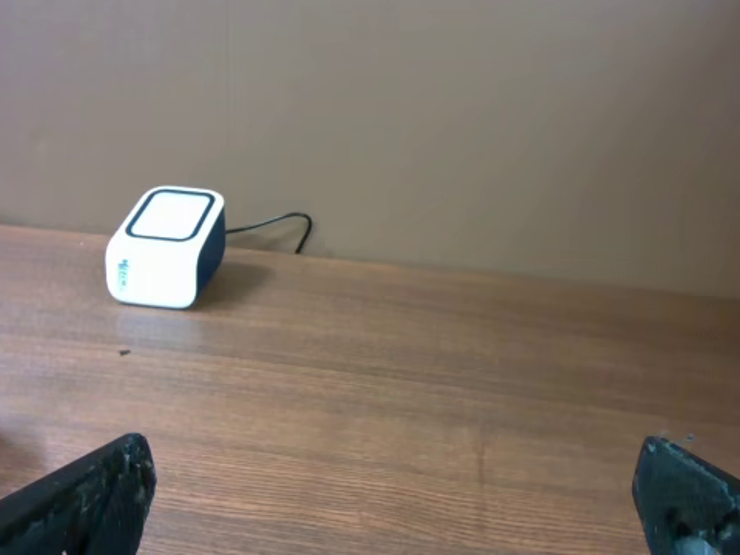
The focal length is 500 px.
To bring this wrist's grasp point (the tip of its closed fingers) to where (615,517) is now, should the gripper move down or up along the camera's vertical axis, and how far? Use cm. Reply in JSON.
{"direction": "down", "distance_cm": 11.7}

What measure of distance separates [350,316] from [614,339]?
27.3 centimetres

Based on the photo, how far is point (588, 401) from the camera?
410 mm

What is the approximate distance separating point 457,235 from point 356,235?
4.93 inches

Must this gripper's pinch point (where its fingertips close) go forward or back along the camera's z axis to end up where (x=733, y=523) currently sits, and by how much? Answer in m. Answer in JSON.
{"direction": "back", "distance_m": 0.029}

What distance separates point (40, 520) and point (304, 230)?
1.884ft

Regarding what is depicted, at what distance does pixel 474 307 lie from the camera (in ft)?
1.798

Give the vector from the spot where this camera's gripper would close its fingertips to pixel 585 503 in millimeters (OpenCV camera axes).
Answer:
(134, 111, 219)

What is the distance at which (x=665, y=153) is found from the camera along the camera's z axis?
554 mm

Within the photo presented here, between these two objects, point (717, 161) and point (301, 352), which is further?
point (717, 161)

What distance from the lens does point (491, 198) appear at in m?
0.595

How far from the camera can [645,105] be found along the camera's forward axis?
53.6cm

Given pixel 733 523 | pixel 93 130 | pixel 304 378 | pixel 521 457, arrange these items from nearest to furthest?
pixel 733 523
pixel 521 457
pixel 304 378
pixel 93 130

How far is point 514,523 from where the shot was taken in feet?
0.978

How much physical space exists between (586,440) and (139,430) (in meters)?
0.321

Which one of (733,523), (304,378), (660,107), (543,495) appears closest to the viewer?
(733,523)

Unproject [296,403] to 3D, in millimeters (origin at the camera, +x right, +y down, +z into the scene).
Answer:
(-55, 96, 385)

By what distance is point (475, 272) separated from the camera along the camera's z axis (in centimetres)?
63.6

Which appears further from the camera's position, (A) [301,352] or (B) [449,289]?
(B) [449,289]

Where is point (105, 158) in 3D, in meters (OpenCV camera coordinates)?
(-0.321, -0.145, 0.620)

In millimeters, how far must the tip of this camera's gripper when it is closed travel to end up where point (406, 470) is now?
255

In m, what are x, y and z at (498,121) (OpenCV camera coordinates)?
(0.146, -0.177, 0.558)

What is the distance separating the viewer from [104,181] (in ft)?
2.077

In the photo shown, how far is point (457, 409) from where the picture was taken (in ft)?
1.283

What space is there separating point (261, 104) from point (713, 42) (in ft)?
1.618

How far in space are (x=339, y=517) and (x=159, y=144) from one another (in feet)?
1.613

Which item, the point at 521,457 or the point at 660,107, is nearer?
the point at 521,457
